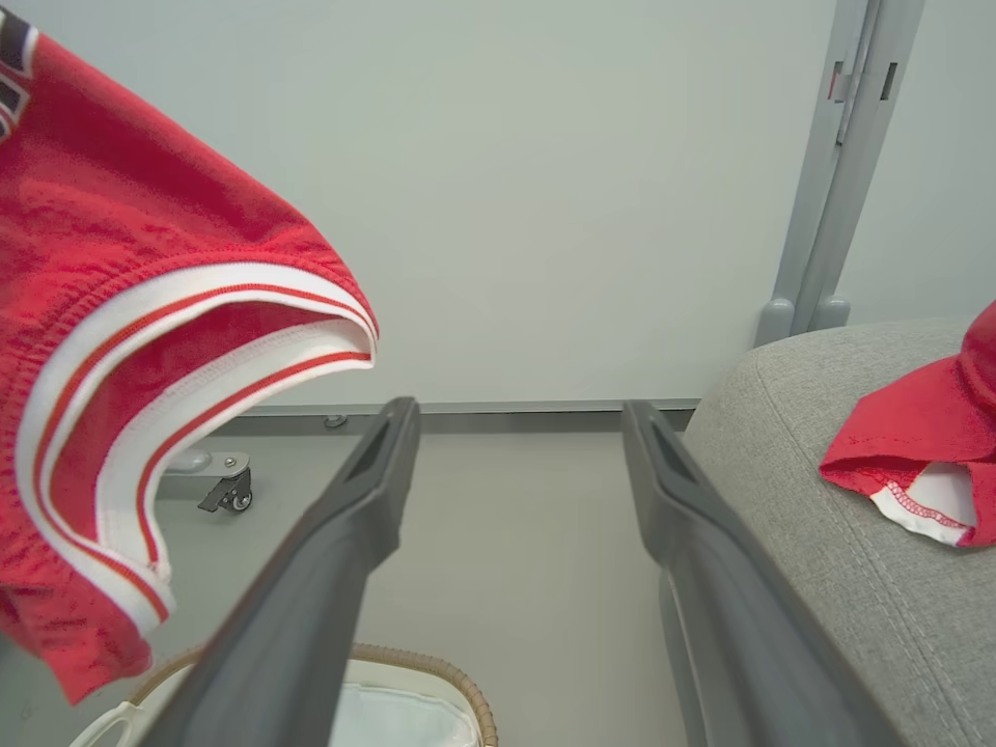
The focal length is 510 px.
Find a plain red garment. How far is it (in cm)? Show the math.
Location: (99, 292)
Edge pixels: (107, 79), (107, 682)
Size in the image = 682 - 79 = 603 px
Actual size ≈ 17.7 cm
Depth = focal length × actual size / size in the image = 510 × 17.7 / 603 = 15.0 cm
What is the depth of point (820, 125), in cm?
52.9
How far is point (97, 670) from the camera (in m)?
0.130
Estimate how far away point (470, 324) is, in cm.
69.2
